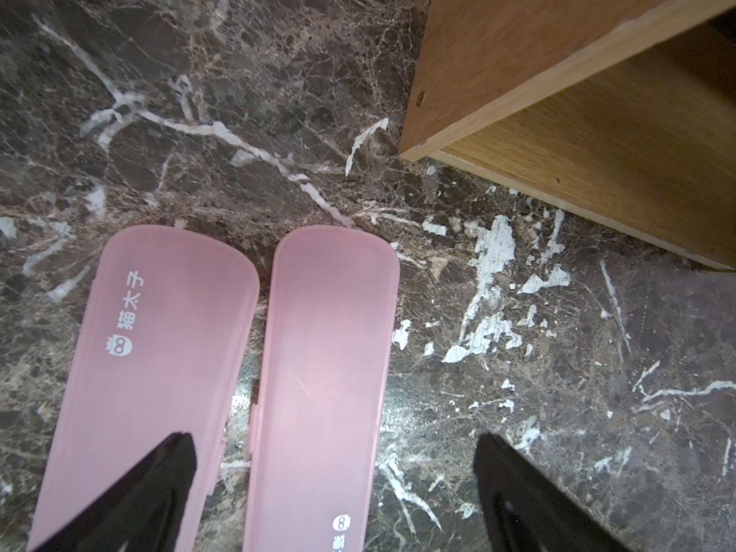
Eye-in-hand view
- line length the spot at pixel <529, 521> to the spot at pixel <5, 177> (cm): 23.5
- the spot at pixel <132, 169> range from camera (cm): 14.4
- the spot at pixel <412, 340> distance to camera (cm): 21.3
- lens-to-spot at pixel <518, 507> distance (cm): 8.3
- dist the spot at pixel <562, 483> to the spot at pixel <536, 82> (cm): 29.6
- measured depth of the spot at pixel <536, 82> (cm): 10.8
